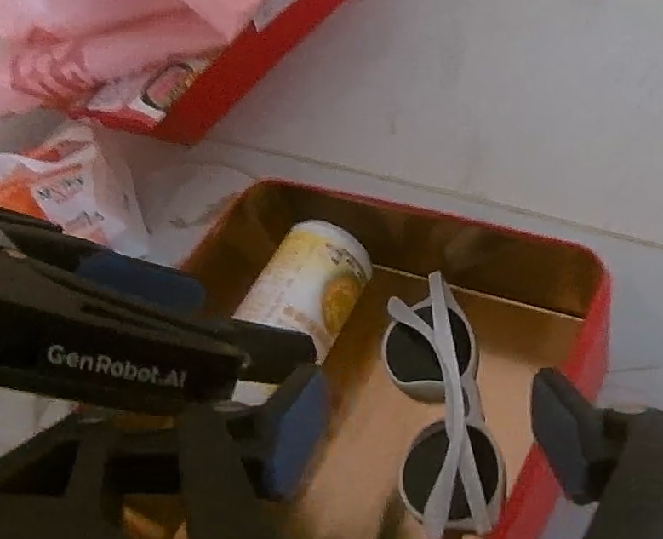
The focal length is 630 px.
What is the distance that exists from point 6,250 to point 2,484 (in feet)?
0.335

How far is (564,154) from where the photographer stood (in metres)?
0.348

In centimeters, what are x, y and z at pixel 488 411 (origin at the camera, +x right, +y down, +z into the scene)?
(6.7, 6.2, 26.5)

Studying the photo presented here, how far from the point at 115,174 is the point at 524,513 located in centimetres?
33.2

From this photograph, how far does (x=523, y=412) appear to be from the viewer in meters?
0.258

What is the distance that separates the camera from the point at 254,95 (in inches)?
19.70

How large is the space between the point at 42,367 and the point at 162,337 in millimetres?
29

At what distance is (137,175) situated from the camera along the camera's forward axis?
1.582 feet

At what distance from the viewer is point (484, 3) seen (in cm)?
48.4

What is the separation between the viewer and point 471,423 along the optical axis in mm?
240

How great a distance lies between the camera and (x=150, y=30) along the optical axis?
0.351 m

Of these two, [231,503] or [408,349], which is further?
[408,349]

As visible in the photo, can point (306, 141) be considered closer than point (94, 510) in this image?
No

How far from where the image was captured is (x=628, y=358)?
258mm

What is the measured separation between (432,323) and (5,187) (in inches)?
10.77

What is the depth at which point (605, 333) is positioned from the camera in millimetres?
229

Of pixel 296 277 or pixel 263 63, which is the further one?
pixel 263 63

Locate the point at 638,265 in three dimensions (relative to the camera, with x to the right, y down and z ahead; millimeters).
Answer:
(150, -1, 286)

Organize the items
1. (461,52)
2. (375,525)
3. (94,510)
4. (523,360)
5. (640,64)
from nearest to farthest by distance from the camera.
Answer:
(94,510) < (375,525) < (523,360) < (640,64) < (461,52)

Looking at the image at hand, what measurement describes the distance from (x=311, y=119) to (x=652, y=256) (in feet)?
0.858

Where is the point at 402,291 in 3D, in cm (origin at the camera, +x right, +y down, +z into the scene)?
(3.5, 1.1, 31.5)

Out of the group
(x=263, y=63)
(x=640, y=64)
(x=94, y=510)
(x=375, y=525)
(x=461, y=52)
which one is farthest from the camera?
(x=263, y=63)

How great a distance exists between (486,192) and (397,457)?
0.163m
